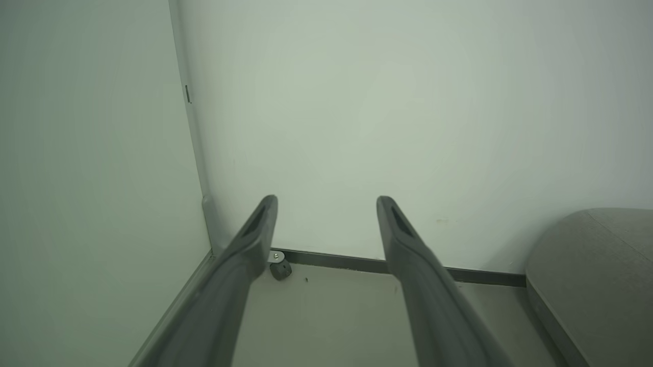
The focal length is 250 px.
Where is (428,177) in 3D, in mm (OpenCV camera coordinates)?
(248, -43, 608)

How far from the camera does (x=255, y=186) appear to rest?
0.67 metres

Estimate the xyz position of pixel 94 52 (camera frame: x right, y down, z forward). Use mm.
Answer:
(-335, -205, 334)

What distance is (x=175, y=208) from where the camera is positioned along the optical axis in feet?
1.80

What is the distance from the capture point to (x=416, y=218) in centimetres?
66.7

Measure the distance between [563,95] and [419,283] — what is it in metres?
0.65

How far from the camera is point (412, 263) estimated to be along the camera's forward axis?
9.3cm

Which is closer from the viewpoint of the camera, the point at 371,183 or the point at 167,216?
the point at 167,216

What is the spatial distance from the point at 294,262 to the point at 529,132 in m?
0.70

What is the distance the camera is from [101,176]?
36.9 cm

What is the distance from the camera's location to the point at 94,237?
367mm

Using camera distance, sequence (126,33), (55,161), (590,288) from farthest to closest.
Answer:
(590,288) > (126,33) > (55,161)

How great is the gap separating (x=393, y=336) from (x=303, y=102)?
1.943 ft

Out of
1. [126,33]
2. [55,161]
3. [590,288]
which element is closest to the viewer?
[55,161]

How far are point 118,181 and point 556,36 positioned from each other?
0.84 meters

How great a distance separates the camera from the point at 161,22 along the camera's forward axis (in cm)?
44.6

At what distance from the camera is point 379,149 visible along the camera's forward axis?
1.928 feet

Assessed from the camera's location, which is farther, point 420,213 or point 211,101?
point 420,213

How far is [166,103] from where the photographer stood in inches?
19.20

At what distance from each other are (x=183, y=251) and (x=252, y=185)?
22.9cm

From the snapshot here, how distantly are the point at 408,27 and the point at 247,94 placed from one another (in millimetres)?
363

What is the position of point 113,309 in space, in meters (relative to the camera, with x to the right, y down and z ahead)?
(-0.368, 0.199, 0.407)
